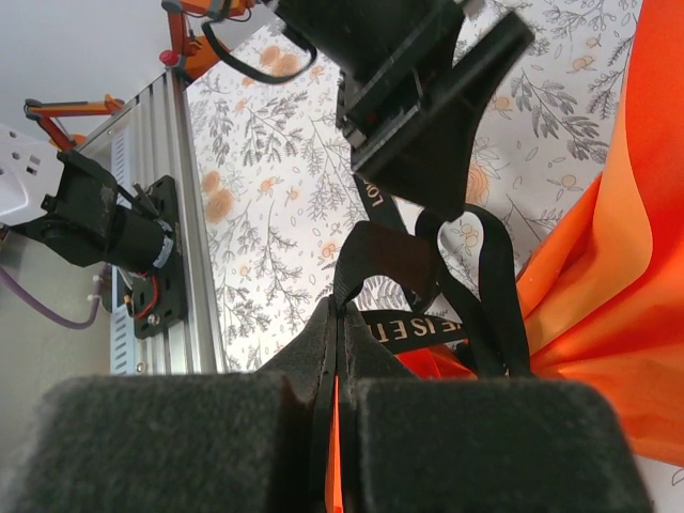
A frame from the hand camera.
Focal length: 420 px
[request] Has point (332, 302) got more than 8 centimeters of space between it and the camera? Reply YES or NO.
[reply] YES
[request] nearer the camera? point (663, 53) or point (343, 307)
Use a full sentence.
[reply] Measured from the camera, the closer of point (663, 53) and point (343, 307) is point (343, 307).
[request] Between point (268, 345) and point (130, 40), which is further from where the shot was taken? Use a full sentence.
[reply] Of point (130, 40) and point (268, 345), the one with the larger depth is point (130, 40).
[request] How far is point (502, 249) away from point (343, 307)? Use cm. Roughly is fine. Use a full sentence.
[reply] A straight line from point (502, 249) to point (343, 307) would be 17 centimeters long.
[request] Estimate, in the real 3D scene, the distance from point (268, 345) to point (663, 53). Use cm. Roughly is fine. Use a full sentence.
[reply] The vector from point (268, 345) to point (663, 53) has a length of 32 centimeters.
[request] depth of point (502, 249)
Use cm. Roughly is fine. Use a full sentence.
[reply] From where the picture was taken, point (502, 249) is about 26 centimeters away.
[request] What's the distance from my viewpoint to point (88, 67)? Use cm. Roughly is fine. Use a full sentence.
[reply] The distance from the camera to point (88, 67) is 60 centimeters.
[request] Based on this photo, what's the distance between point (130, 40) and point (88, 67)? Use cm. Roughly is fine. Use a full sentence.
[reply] distance from point (130, 40) to point (88, 67) is roughly 8 centimeters
